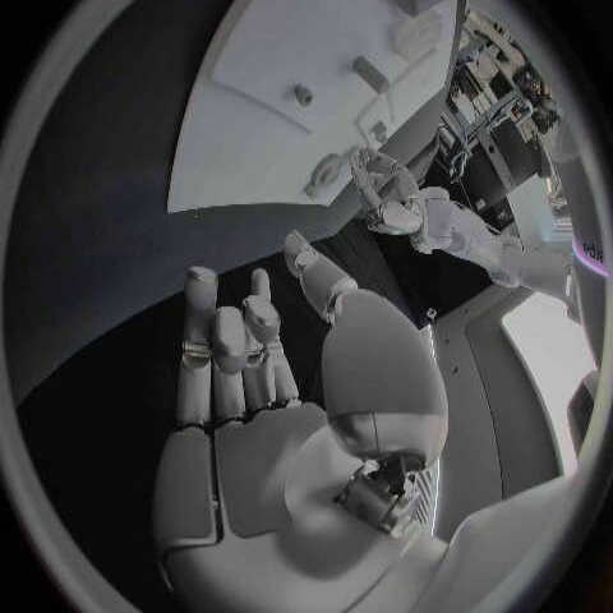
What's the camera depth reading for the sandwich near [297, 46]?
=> not in view
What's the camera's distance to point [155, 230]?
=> 13.8 centimeters
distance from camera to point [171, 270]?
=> 20.9 centimeters
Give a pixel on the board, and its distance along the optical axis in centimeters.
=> [256, 142], 14.1 centimeters
